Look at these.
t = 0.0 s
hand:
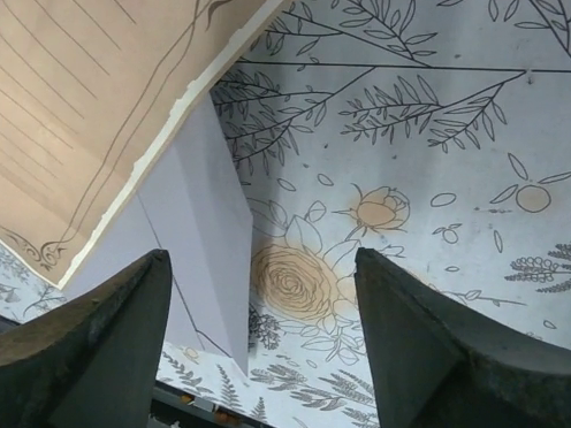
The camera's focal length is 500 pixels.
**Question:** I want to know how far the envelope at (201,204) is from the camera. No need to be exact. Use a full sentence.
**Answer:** The camera sees the envelope at (201,204) at a depth of 0.21 metres.

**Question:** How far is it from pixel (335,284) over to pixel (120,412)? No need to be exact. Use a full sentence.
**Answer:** Between pixel (335,284) and pixel (120,412), the distance is 0.11 metres.

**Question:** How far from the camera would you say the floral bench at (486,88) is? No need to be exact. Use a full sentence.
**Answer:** From the viewpoint of this photo, the floral bench at (486,88) is 0.14 metres away.

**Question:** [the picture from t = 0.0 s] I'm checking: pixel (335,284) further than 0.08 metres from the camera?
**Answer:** yes

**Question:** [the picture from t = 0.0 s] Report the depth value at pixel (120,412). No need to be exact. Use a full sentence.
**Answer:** Pixel (120,412) has a depth from the camera of 0.10 metres.

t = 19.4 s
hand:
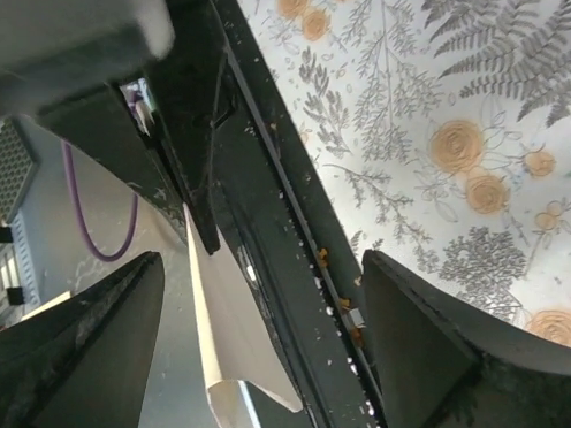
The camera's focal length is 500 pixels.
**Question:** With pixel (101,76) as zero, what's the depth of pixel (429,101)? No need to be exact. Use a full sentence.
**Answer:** Subtracting the depth of pixel (101,76) from that of pixel (429,101) gives 0.31 metres.

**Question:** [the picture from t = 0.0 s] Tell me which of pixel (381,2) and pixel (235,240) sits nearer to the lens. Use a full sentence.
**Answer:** Of pixel (381,2) and pixel (235,240), the lower depth value goes to pixel (381,2).

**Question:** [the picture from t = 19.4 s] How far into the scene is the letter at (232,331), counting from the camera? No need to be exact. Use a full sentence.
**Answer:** The scene depth at the letter at (232,331) is 0.18 metres.

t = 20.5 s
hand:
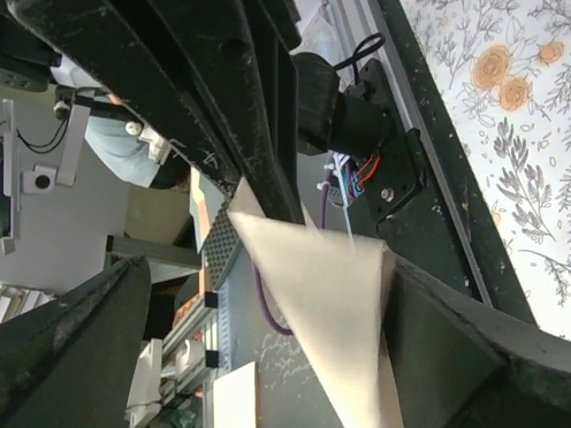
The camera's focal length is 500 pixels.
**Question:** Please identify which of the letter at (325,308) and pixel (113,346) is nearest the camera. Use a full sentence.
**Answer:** Comparing the letter at (325,308) and pixel (113,346), the smaller distance from the camera belongs to pixel (113,346).

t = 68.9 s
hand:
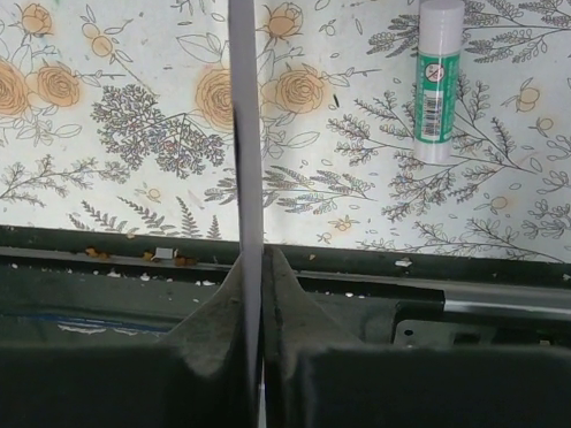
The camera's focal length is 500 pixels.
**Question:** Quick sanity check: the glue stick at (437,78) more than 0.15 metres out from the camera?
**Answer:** yes

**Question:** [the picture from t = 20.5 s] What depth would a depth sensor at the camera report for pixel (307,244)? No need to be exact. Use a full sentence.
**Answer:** The distance from the camera to pixel (307,244) is 0.14 metres.

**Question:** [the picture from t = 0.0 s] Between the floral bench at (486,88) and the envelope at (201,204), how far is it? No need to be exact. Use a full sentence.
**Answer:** The Euclidean distance from the envelope at (201,204) to the floral bench at (486,88) measures 0.12 metres.

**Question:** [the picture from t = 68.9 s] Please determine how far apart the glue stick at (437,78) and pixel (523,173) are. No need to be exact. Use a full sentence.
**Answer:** In the real scene, the glue stick at (437,78) and pixel (523,173) are separated by 0.09 metres, point to point.

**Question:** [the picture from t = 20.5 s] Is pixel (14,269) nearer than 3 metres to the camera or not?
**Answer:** yes

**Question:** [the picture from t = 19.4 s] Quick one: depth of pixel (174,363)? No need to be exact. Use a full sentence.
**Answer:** The scene depth at pixel (174,363) is 0.55 metres.

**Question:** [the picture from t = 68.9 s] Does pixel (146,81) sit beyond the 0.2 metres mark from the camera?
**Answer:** yes

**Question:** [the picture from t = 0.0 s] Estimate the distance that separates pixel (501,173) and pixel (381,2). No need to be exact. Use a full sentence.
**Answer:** Going straight from pixel (501,173) to pixel (381,2) covers 0.06 metres.

